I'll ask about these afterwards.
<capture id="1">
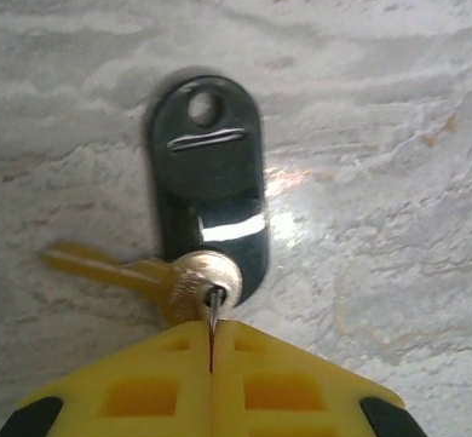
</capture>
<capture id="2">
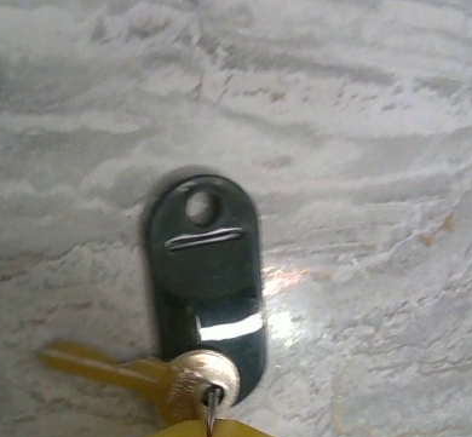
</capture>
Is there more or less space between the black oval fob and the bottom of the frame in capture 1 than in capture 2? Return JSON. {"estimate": "more"}
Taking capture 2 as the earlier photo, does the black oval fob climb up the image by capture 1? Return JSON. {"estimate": "yes"}
